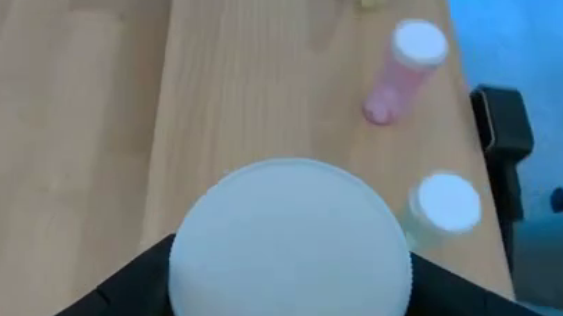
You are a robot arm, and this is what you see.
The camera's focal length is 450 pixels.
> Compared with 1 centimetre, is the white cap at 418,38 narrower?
no
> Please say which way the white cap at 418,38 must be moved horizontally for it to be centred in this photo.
left
